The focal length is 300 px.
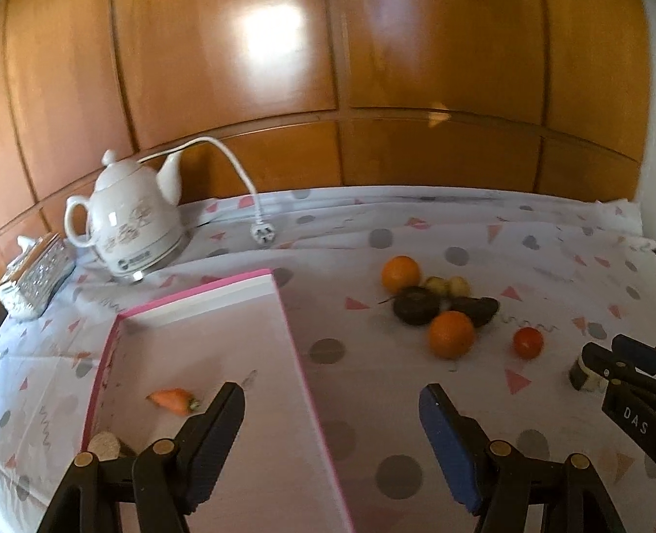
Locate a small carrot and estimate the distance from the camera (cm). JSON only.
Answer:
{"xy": [172, 400], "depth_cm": 18.7}

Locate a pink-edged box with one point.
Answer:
[285, 356]

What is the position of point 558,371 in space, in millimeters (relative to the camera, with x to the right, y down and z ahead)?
(208, 87, 196)

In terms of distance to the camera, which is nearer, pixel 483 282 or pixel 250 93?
pixel 483 282

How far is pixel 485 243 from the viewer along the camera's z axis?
36.4 centimetres

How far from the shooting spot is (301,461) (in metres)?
0.161

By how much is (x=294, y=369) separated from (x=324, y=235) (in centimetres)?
20.8

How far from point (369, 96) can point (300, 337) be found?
384 mm

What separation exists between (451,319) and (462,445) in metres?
0.165

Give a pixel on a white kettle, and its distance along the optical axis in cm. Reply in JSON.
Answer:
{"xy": [132, 220], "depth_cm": 34.3}

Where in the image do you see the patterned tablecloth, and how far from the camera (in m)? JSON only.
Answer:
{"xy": [431, 240], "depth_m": 0.365}

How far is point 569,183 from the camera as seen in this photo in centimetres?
46.1

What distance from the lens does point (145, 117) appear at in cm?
41.5

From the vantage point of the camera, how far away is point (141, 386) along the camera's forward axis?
0.216 metres

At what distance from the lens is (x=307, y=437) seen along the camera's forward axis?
17.6 cm

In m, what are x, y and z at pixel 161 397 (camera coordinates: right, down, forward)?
(-0.132, 0.098, 0.191)

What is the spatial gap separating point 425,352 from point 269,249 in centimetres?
21.4

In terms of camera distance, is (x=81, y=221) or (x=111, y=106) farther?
(x=81, y=221)

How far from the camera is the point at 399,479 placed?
0.479 ft

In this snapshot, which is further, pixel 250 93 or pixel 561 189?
pixel 561 189

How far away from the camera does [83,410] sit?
0.194 m
